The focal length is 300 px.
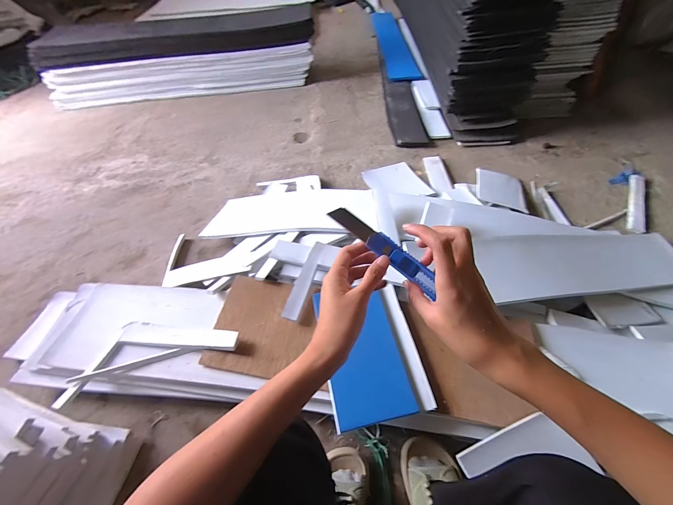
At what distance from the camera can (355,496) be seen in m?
0.515

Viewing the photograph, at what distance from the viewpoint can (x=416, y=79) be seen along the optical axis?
1523 mm

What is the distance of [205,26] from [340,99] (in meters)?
0.854

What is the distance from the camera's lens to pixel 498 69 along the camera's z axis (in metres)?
1.059

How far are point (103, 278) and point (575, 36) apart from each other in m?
1.795

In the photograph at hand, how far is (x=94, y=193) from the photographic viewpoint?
3.791 feet

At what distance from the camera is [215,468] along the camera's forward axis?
23.1 cm

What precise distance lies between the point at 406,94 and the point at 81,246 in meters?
1.478

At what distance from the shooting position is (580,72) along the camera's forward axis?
118.1 cm

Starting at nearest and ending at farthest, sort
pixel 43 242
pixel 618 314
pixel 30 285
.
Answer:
1. pixel 618 314
2. pixel 30 285
3. pixel 43 242

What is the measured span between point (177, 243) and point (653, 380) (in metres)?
1.240

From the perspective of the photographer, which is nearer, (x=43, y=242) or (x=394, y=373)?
(x=394, y=373)

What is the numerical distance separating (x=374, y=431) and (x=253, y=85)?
1717 millimetres

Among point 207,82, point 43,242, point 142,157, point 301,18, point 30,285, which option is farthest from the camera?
point 207,82

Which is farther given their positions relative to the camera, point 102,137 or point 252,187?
point 102,137

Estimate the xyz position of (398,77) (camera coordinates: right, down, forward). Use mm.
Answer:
(318, -904, 1530)

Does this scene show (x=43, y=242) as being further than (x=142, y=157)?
No

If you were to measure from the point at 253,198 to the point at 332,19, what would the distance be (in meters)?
2.038

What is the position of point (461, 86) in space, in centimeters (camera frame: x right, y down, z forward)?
(46.4, -61.7, 110.0)

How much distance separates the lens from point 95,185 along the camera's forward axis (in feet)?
3.908

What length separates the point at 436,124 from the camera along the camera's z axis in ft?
4.126

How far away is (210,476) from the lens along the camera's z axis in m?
0.229

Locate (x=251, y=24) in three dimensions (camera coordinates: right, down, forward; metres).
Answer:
(-0.452, -1.205, 1.569)
